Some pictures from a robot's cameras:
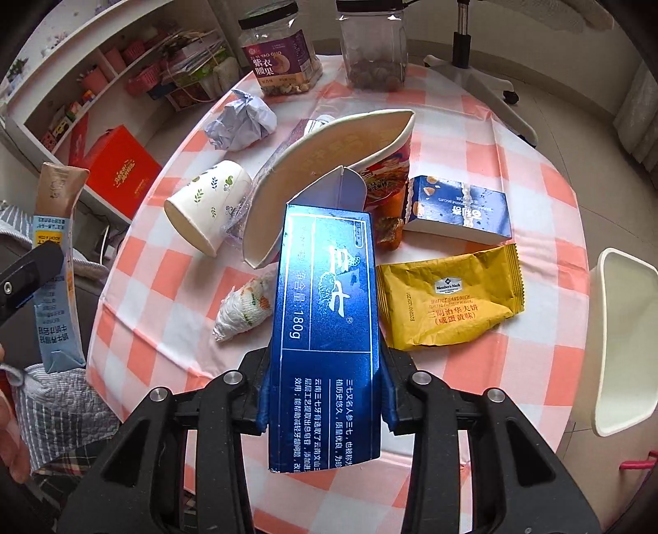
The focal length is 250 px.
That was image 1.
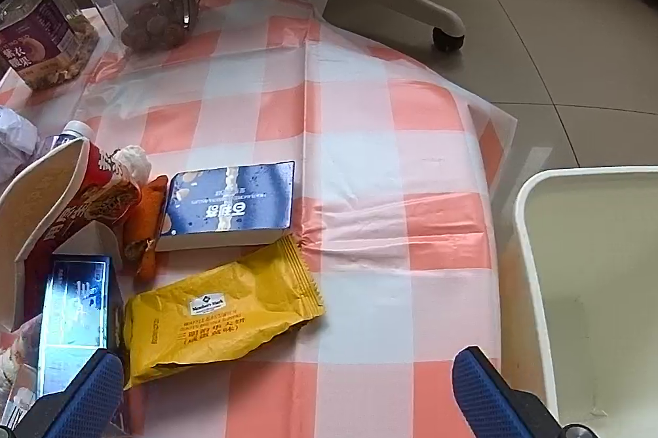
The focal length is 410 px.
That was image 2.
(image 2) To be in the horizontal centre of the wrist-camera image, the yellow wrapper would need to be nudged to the right.
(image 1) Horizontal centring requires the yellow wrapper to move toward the left.
